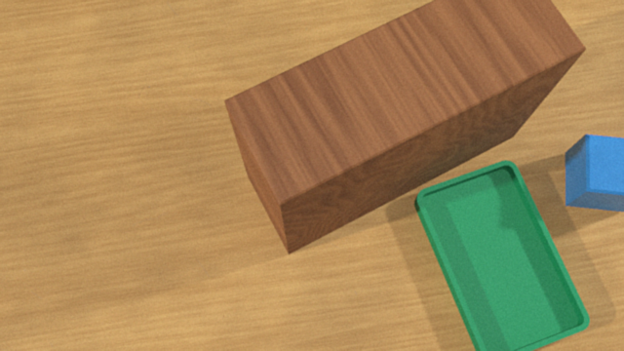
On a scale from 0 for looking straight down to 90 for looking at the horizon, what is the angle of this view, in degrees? 17°
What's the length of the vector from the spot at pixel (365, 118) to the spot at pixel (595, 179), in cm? 15.3 centimeters
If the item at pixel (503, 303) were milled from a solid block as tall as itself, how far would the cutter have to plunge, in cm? 0.8 centimeters
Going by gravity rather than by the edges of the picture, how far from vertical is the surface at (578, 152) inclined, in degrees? 0°
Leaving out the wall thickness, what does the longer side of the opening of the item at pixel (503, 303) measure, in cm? 9.7 centimeters
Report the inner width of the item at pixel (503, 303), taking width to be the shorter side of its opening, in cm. 5.7 centimeters
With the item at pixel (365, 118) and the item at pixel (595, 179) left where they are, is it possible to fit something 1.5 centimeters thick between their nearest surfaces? yes
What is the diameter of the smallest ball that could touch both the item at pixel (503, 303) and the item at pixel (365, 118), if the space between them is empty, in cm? 0.4 centimeters
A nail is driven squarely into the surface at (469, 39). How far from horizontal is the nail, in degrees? 90°
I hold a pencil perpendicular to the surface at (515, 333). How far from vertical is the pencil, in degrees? 0°
